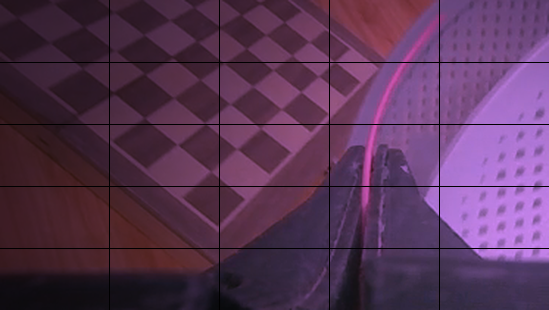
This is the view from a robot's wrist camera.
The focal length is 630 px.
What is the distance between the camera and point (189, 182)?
44.1 centimetres
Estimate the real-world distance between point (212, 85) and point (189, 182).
9.5 centimetres
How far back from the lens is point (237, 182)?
45.5 centimetres
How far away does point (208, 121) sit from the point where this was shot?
48.1 centimetres
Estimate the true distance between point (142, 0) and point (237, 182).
18.4 centimetres
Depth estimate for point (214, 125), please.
47.9 centimetres
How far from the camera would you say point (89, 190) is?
44.3 centimetres
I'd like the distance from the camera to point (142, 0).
53.2 centimetres
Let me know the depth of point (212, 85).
50.3 centimetres
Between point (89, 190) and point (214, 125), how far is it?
9.4 centimetres
